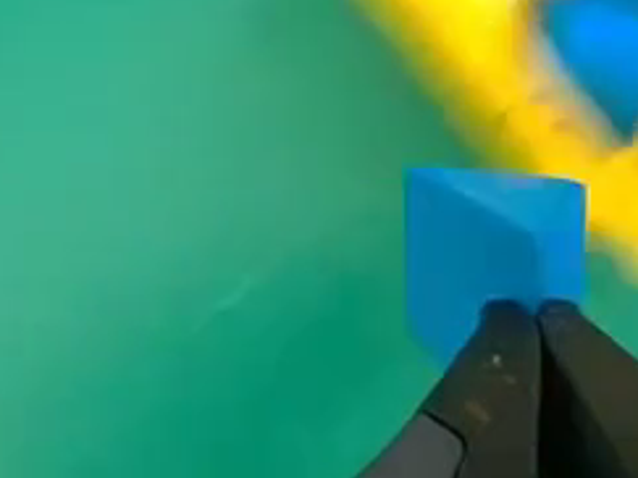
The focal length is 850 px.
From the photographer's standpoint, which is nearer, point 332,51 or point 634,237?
point 634,237

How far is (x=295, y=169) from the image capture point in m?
0.183

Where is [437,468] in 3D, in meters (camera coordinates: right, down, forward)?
(0.009, 0.017, 0.065)

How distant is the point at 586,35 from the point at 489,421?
13.4cm

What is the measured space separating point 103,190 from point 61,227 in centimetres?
1.1

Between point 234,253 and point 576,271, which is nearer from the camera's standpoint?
point 576,271

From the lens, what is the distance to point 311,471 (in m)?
0.177

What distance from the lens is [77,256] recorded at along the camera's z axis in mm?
175

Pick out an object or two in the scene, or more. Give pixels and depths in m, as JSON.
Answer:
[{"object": "small blue block", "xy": [492, 248], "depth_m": 0.112}]

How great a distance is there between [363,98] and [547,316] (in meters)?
0.099

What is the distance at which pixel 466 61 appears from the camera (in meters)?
0.171

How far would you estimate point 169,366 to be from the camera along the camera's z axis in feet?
0.577

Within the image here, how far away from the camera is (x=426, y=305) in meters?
0.131

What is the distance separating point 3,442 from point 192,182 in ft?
0.197

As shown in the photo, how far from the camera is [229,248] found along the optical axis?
0.180 m

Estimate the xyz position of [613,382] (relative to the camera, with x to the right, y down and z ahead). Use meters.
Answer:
(0.028, 0.014, 0.078)

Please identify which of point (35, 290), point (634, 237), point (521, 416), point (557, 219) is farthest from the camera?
point (35, 290)

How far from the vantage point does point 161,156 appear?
7.08 inches
